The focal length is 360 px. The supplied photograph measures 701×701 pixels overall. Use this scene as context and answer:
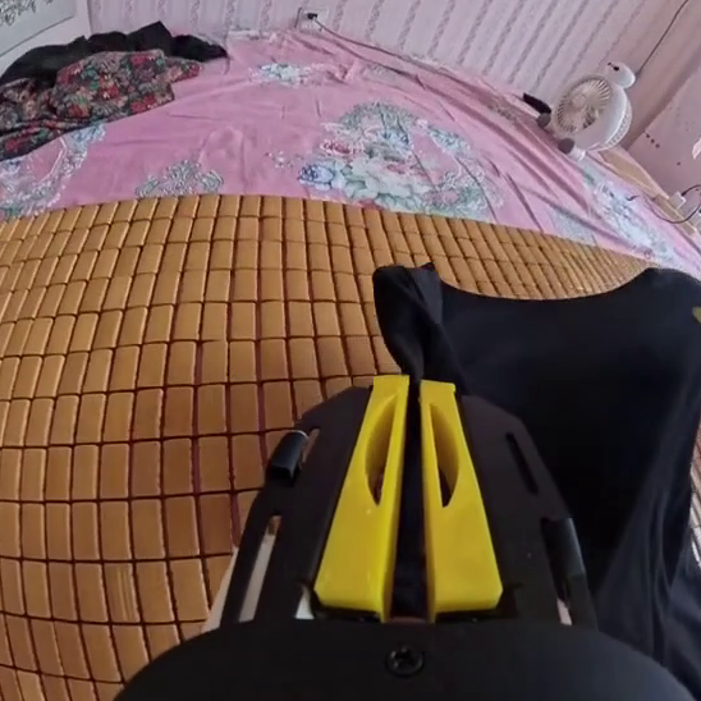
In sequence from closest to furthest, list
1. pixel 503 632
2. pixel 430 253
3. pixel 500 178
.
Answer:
pixel 503 632 → pixel 430 253 → pixel 500 178

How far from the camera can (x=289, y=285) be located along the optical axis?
0.322 m

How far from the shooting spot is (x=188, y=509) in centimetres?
20.5

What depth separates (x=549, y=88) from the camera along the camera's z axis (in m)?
1.186

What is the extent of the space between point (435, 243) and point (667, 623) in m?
0.483

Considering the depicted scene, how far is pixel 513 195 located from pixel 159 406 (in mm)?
580

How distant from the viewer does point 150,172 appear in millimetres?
389

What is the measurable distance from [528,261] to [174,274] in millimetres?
412

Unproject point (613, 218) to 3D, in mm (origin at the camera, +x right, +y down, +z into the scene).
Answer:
(557, -306, 619)

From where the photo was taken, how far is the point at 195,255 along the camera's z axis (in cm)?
32.2

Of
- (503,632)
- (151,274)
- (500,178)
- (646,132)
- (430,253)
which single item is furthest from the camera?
(646,132)

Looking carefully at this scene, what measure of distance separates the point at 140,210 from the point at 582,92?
3.432 feet

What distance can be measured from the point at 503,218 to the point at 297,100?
0.427 meters

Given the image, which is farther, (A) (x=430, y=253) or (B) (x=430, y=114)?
(B) (x=430, y=114)

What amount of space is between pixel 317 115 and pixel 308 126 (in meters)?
0.052

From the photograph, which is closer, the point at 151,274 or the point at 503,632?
the point at 503,632

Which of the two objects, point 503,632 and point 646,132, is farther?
point 646,132

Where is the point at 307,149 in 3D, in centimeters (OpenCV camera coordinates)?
(-7.0, -28.5, 47.5)

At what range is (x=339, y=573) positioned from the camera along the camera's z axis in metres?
0.062

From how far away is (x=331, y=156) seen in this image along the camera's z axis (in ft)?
1.558

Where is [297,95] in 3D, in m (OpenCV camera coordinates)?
(-0.119, -0.477, 0.590)

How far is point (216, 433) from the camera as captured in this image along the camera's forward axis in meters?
0.237

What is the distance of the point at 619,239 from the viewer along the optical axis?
0.568m
